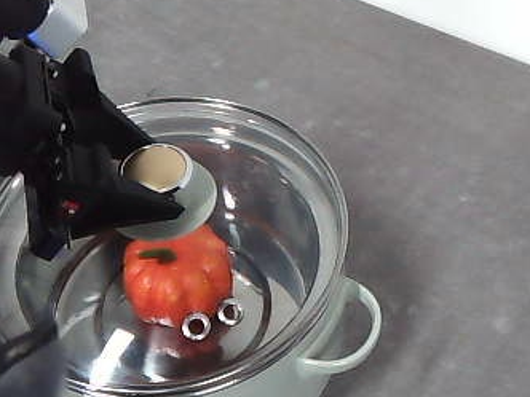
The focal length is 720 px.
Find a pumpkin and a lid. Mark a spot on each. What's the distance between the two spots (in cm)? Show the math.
Pumpkin: pixel (179, 276), depth ≈ 50.8 cm
Lid: pixel (278, 217), depth ≈ 56.8 cm
Offset across the image ≈ 7.8 cm
Depth offset = 56.8 - 50.8 = 6.0 cm
Total distance = sqrt(offset across the image^2 + depth offset^2) = sqrt(7.8^2 + 6.0^2) = 9.8 cm
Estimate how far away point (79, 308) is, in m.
0.555
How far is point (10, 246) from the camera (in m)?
0.491
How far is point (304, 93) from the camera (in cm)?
78.9
